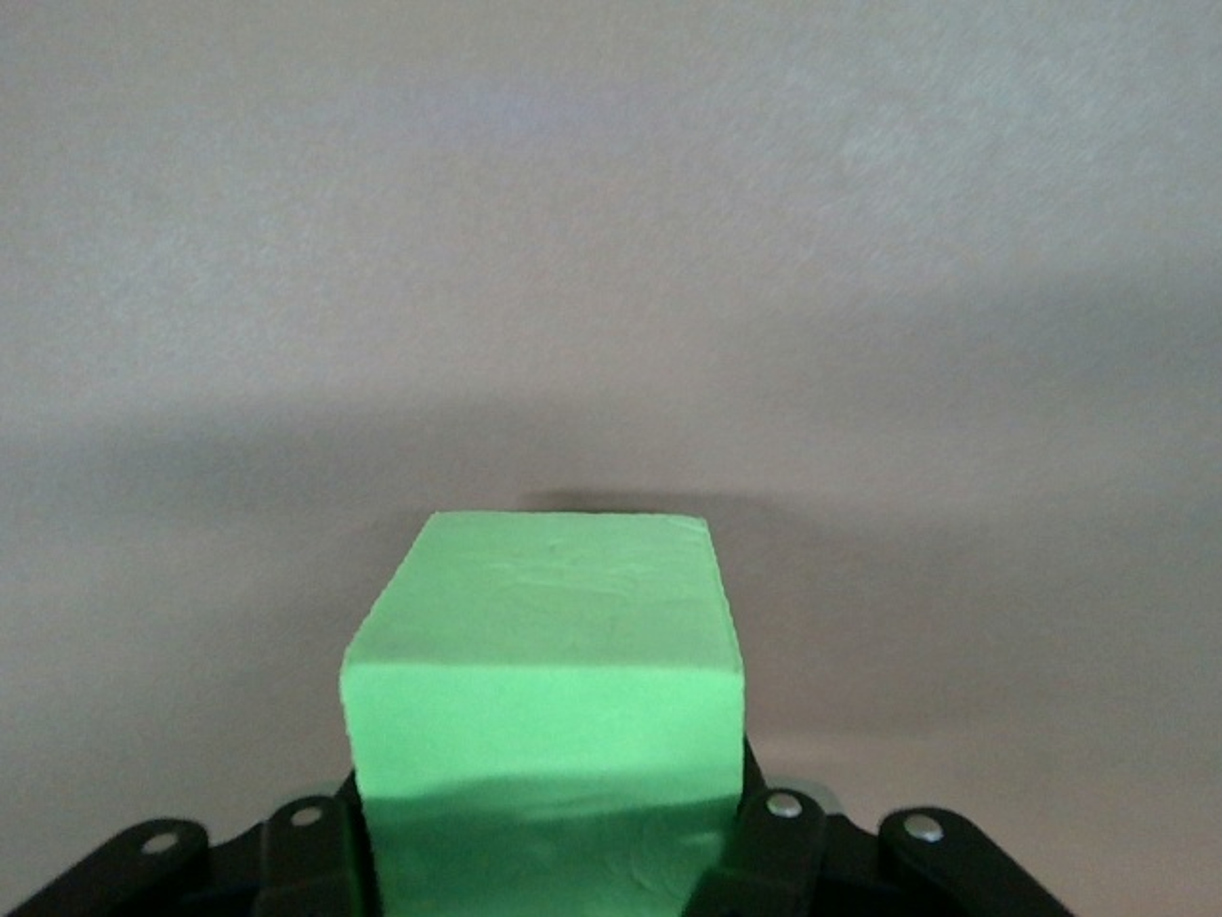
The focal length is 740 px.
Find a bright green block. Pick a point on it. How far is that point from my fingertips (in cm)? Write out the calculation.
Where the fingertips would meet: at (567, 730), depth ~ 16.4 cm
Bright green block: at (541, 682), depth ~ 10.5 cm
Ahead = object depth - fingertip depth = 10.5 - 16.4 = -5.9 cm
Right of the fingertips ~ 0.0 cm
Down from the fingertips ~ -2.8 cm
Distance = sqrt(ahead**2 + right**2 + down**2) = sqrt((-5.9)**2 + 0.0**2 + (-2.8)**2) = 6.5 cm
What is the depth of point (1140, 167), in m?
0.170
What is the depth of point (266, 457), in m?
0.193
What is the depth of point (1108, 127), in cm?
16.8
